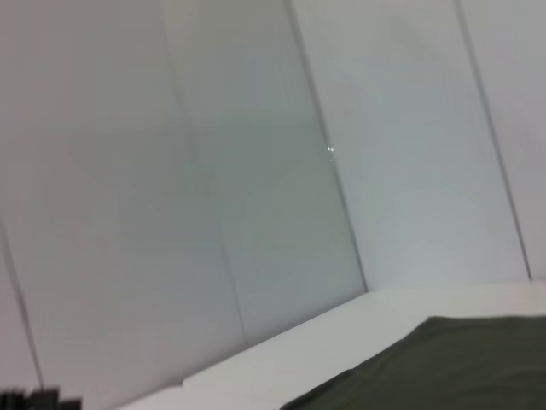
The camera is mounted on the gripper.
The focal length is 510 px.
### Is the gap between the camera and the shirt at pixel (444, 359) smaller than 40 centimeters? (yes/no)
No.

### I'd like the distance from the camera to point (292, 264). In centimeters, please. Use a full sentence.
The range from the camera to point (292, 264) is 115.7 centimeters.

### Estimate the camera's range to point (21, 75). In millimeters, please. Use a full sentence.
From where the picture was taken, point (21, 75) is about 832 millimeters away.

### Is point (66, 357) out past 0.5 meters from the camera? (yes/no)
Yes.

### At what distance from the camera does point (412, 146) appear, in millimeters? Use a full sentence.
The distance between the lens and point (412, 146) is 1130 millimeters.

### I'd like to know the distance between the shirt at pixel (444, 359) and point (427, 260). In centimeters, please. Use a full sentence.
The estimated distance from point (427, 260) to the shirt at pixel (444, 359) is 49.8 centimeters.

